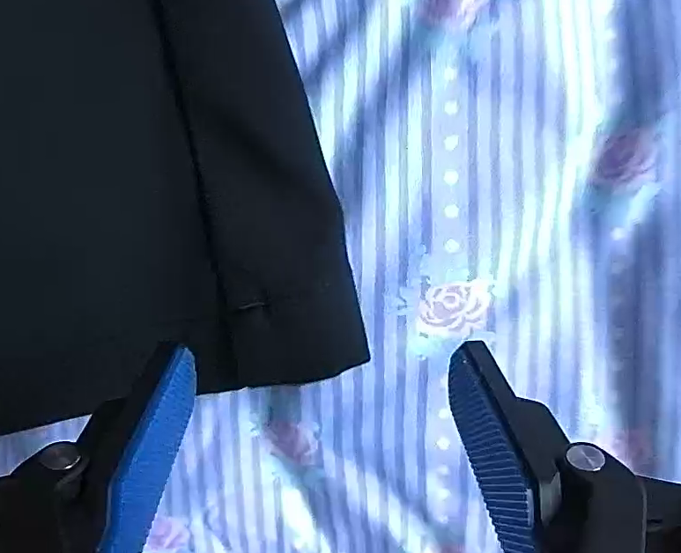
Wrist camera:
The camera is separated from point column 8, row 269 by 16 centimeters.
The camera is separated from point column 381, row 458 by 16 centimeters.
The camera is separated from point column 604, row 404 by 14 centimeters.
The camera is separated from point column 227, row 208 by 15 centimeters.
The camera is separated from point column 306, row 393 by 16 centimeters.
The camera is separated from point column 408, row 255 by 14 centimeters.
